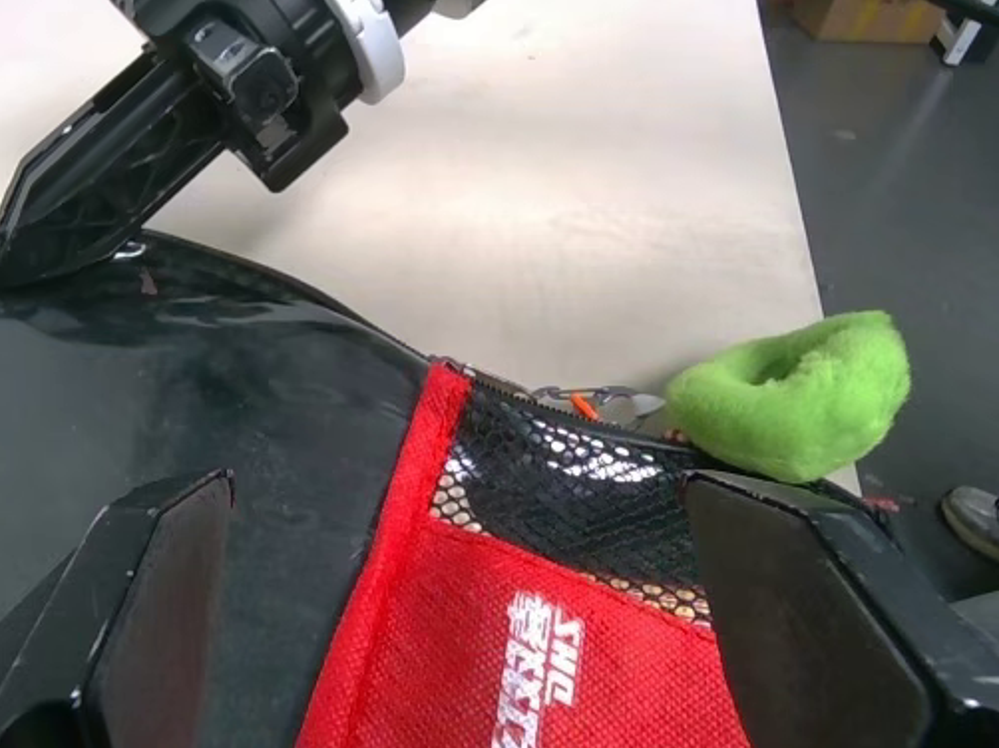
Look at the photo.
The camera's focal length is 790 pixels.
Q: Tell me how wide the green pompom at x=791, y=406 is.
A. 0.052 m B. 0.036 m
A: A.
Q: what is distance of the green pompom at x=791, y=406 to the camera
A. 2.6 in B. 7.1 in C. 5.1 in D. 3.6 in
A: B.
